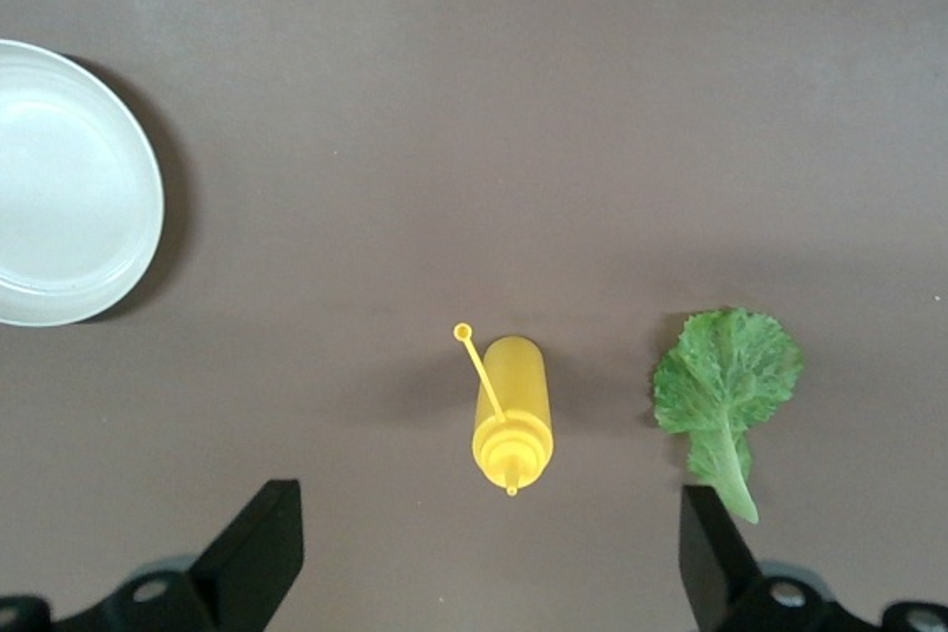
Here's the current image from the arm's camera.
Question: To slide the green lettuce leaf at x=733, y=365 away from the yellow squeeze bottle at x=514, y=432, which way should I push it, left or right, from the camera's view?
Answer: right

Question: For an arm entering from the left edge of the camera's view, which of the green lettuce leaf at x=733, y=365 or the yellow squeeze bottle at x=514, y=432 is first in line?
Answer: the yellow squeeze bottle

